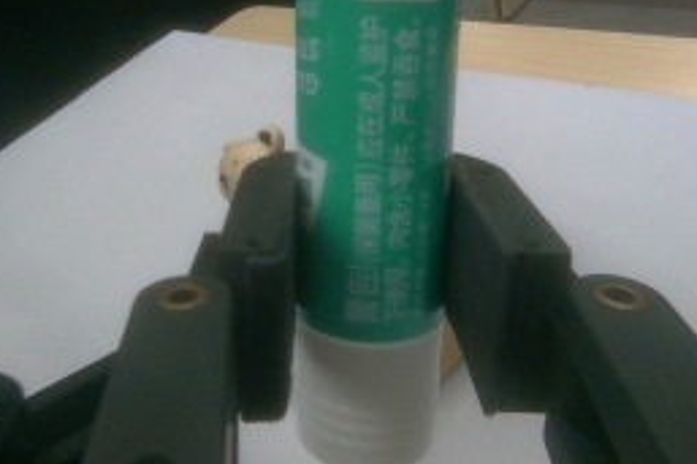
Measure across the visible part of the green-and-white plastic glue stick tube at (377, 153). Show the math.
True size ≈ 1.9 cm
Edge pixels: (299, 153), (448, 153)
Apparent size = 448 - 299 = 149 px
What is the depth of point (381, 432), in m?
0.082
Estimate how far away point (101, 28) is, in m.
0.539
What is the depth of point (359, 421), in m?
0.081
